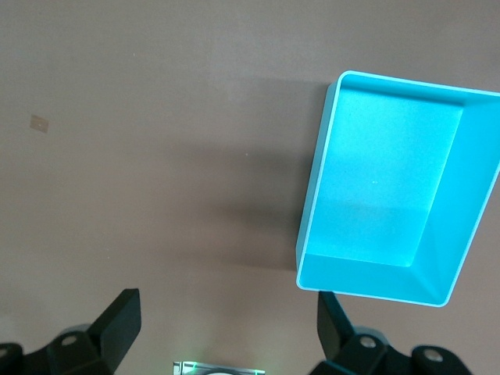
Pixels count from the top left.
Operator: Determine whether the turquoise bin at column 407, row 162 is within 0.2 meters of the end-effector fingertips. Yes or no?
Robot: No
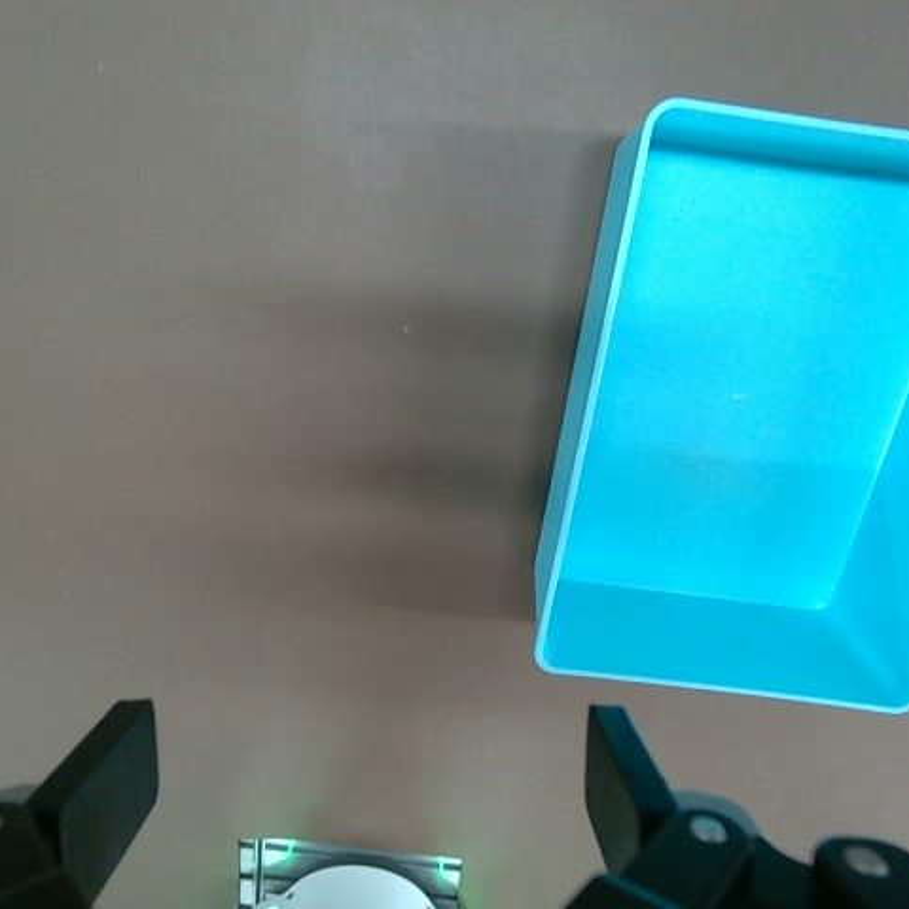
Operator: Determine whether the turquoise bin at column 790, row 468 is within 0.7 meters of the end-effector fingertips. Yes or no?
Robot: Yes
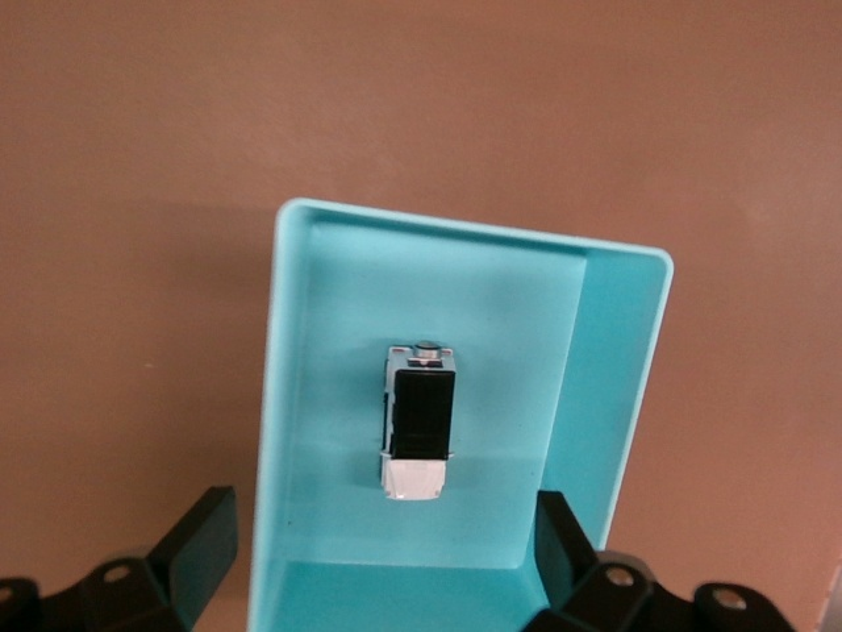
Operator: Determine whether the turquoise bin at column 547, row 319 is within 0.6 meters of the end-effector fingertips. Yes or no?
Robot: Yes
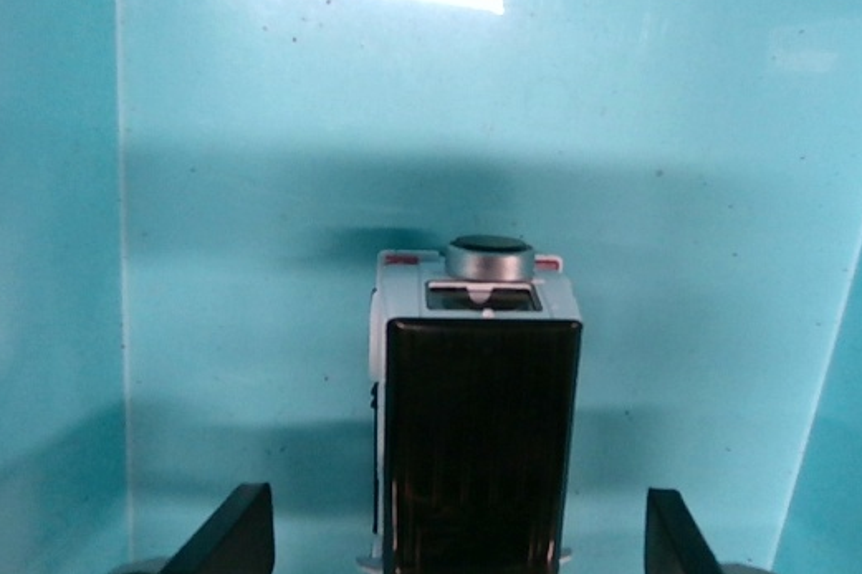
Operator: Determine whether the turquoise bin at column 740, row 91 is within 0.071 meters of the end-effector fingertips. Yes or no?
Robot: No
